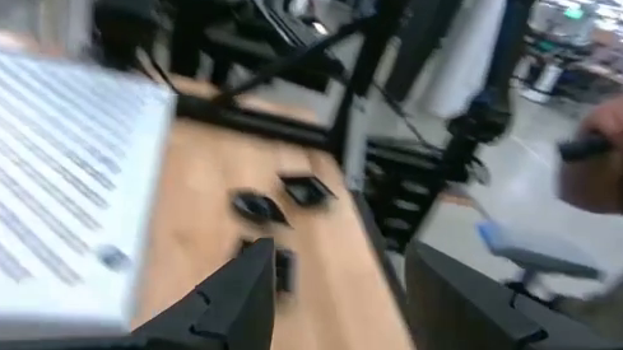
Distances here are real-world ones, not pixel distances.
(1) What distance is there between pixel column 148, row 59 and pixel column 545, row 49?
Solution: Around 5.410 m.
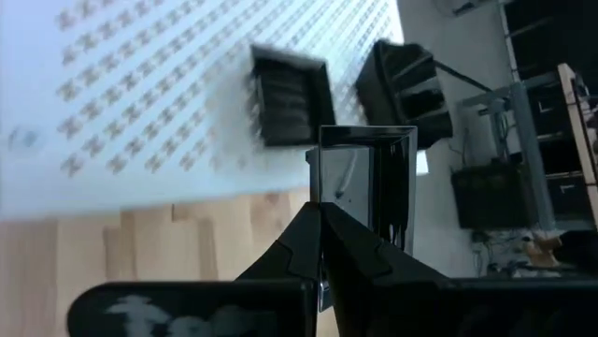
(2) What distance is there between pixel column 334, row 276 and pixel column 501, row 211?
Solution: Around 2.639 m.
